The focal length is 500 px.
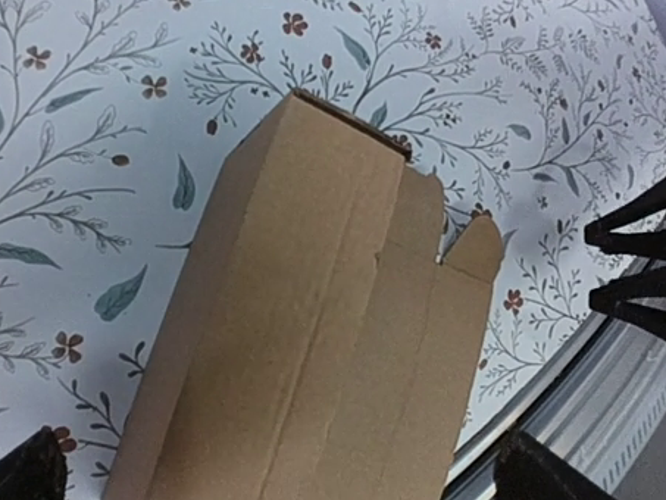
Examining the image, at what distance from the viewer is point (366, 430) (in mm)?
264

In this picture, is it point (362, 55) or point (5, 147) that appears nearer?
point (5, 147)

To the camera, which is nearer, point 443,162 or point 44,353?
point 44,353

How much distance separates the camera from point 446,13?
329 mm

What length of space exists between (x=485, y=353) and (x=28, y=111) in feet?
0.977

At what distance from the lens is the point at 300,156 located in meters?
0.161

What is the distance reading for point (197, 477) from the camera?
0.442 ft

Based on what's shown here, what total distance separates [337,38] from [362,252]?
172 mm

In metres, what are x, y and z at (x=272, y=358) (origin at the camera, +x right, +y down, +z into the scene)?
(-0.018, 0.033, 0.148)

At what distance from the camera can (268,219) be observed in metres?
0.153

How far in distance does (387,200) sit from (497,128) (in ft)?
0.668

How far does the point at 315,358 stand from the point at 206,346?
1.36 inches

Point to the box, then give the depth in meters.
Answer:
(312, 350), 0.155 meters

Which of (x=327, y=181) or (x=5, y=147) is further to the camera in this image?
(x=5, y=147)

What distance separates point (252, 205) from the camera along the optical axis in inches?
5.96

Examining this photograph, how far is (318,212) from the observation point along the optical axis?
0.161 meters

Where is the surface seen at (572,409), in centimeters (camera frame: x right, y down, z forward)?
(18.9, 12.6, 35.2)

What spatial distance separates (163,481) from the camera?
0.428ft
